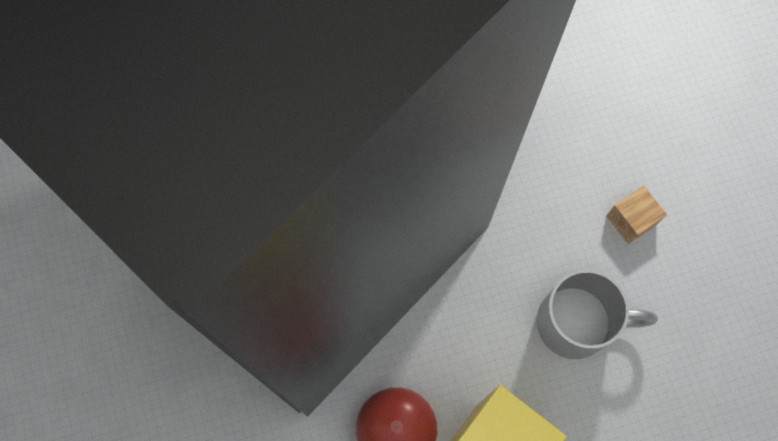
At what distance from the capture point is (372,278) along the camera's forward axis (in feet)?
2.106

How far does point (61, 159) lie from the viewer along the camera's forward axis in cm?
38.7

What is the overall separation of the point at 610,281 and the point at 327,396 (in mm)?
309

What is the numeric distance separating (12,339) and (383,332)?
0.391 metres

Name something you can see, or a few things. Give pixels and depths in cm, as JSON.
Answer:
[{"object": "cube", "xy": [636, 214], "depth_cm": 93.3}]

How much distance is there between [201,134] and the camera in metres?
0.390

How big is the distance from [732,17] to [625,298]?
39.7 centimetres

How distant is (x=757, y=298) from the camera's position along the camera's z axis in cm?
94.8

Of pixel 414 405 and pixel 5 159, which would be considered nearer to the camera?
pixel 414 405

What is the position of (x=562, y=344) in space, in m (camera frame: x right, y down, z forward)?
(0.172, 0.122, 0.878)

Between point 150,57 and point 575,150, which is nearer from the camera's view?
point 150,57

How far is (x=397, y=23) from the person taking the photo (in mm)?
406

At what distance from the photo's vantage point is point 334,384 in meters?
0.894

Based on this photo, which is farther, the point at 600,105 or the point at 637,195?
the point at 600,105

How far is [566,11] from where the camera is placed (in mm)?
517

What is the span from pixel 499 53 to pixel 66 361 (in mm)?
652

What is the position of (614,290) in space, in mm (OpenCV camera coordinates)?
(224, 70, 885)

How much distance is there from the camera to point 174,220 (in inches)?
14.92
